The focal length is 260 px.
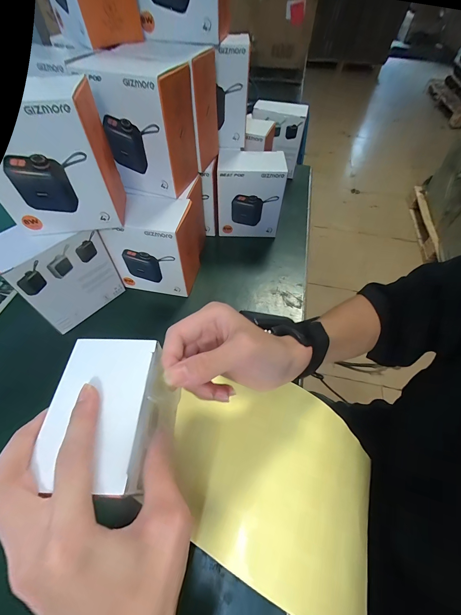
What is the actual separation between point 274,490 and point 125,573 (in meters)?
0.149

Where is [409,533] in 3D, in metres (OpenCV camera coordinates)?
(0.200, 0.253, 0.291)

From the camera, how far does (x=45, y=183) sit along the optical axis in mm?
232

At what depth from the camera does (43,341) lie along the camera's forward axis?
1.155 feet

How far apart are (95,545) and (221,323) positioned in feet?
0.459

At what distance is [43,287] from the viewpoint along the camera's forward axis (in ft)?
0.912

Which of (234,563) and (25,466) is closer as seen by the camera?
(25,466)

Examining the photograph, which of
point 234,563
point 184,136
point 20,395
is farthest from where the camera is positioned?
point 20,395

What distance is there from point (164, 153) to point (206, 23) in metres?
0.155

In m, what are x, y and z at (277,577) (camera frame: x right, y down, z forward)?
(0.037, 0.210, 0.202)

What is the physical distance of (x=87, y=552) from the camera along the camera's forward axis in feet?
0.406

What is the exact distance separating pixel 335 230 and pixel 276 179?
142.1 centimetres

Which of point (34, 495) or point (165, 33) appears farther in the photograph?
point (165, 33)

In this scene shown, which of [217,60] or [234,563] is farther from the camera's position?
[217,60]

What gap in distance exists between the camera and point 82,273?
0.303m

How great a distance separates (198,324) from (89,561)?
13.8 cm

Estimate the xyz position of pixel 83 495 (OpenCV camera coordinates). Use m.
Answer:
(-0.078, 0.100, 0.138)

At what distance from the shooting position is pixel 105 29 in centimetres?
26.7

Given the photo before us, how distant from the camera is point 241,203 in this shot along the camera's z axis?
0.394 meters

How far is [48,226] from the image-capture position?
264 mm

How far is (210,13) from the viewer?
0.908 ft

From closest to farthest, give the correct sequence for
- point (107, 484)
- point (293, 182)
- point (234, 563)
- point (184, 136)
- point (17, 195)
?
point (107, 484) < point (234, 563) < point (17, 195) < point (184, 136) < point (293, 182)

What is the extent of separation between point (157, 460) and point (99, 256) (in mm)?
239
